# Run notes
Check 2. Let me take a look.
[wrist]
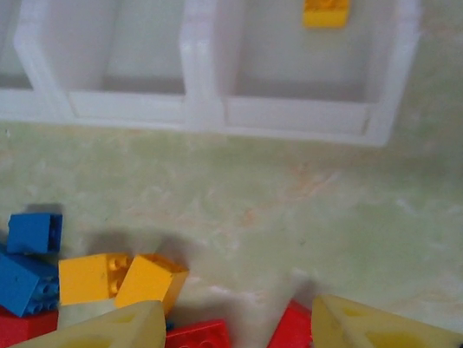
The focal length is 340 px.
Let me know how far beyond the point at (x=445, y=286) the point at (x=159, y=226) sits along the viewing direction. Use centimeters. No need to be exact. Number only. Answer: 5
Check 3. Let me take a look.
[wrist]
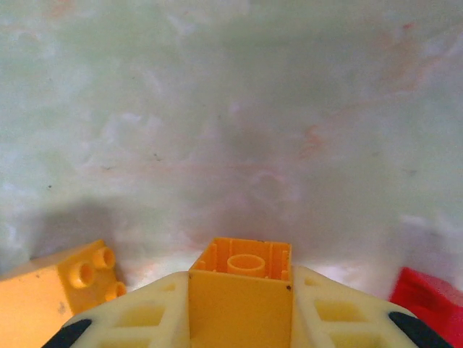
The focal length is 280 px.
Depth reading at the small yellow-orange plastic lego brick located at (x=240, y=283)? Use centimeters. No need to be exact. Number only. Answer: 8
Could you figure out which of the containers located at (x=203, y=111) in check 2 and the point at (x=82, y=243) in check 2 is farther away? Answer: point at (x=82, y=243) in check 2
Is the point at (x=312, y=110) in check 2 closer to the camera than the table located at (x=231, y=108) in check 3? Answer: No
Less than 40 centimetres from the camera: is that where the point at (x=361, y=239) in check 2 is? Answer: Yes
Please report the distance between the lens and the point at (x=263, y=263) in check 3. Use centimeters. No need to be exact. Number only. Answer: 9
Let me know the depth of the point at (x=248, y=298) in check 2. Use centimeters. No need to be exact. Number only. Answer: 24
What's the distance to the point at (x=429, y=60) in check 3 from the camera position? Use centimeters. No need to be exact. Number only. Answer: 11
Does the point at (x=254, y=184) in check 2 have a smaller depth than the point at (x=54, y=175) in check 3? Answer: No
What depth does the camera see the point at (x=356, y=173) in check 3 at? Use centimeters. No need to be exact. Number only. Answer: 12
